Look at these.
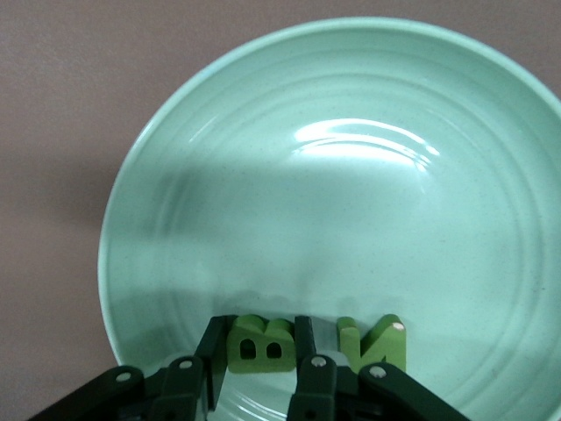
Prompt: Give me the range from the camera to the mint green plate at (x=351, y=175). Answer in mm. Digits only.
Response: 141

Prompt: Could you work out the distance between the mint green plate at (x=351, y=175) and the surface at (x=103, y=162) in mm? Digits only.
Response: 107

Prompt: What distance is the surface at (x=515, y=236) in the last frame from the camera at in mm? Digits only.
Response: 142

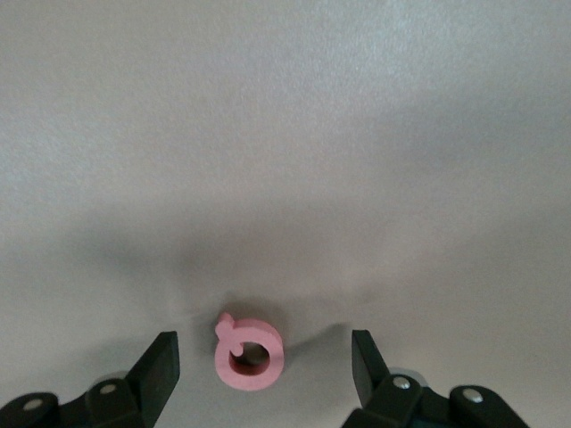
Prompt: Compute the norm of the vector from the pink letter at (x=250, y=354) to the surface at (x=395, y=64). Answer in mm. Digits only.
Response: 144

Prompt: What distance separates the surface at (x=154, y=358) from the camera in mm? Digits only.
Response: 127

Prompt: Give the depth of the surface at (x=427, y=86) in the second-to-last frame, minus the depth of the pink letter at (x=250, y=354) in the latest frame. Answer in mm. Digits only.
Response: -34

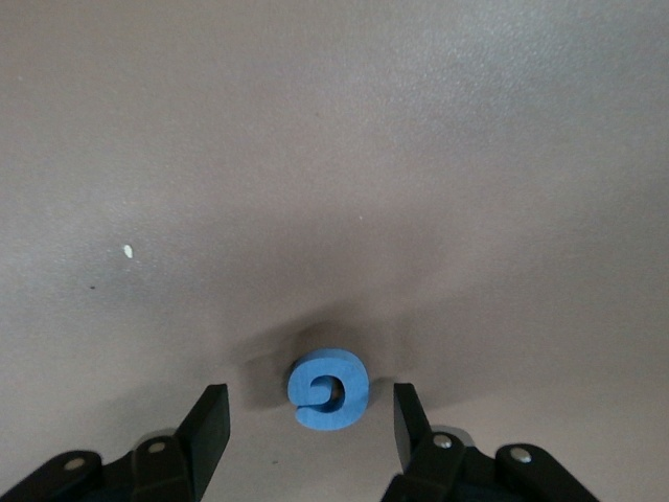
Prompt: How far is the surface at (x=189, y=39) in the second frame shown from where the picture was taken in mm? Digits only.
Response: 138

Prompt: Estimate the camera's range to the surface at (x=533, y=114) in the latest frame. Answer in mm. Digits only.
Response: 140

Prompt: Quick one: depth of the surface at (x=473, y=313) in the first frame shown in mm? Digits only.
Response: 149

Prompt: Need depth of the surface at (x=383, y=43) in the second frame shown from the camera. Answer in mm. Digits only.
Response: 140

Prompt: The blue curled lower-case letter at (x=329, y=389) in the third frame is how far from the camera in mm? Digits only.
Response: 157

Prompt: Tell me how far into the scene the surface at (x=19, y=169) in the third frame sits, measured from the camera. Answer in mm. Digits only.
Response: 148

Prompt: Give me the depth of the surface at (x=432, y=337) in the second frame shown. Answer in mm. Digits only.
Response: 163

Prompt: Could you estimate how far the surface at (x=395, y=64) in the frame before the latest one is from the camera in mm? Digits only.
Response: 141

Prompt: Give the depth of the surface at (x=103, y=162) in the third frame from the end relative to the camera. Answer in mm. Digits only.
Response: 148

